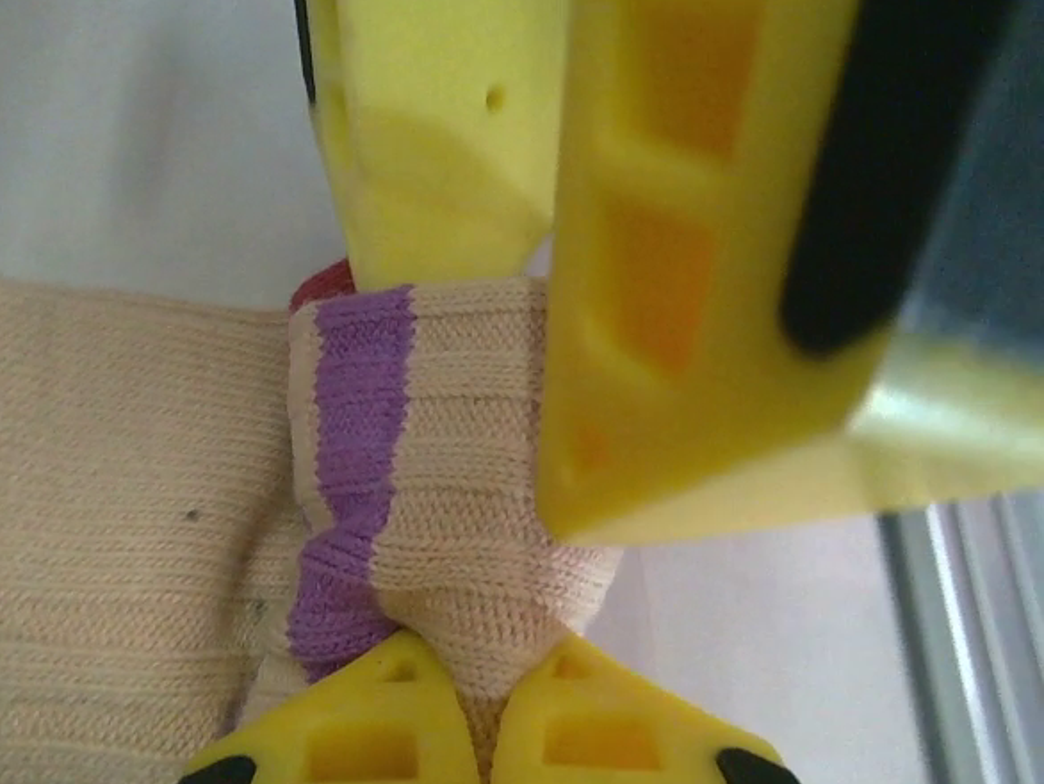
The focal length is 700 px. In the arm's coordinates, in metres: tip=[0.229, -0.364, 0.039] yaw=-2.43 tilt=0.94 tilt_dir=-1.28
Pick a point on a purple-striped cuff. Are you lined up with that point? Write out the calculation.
Purple-striped cuff: at (437, 508)
Where the gripper would land if lowered vertically: (409, 682)
Offset right in the picture ~ -0.015 m, ignoring height (the point only appears right of the landing spot because of the viewpoint)
Offset up in the picture ~ 0.018 m
Picture right, in the arm's axes = (cos(yaw), sin(yaw)) = (cos(-2.43), sin(-2.43)) = (-0.757, -0.653)
Picture up, in the arm's axes = (-sin(yaw), cos(yaw)) = (0.653, -0.757)
Move = offset right * picture right + offset up * picture up = -0.015 * (-0.757, -0.653) + 0.018 * (0.653, -0.757) = (0.023, -0.004) m
Target = tip + move = (0.229, -0.364) + (0.023, -0.004) = (0.252, -0.368) m
Distance to move = sqrt(0.023**2 + (-0.004)**2) = 0.023 m
Lined up (within 0.02 m)? 0.023 >= 0.02, so no
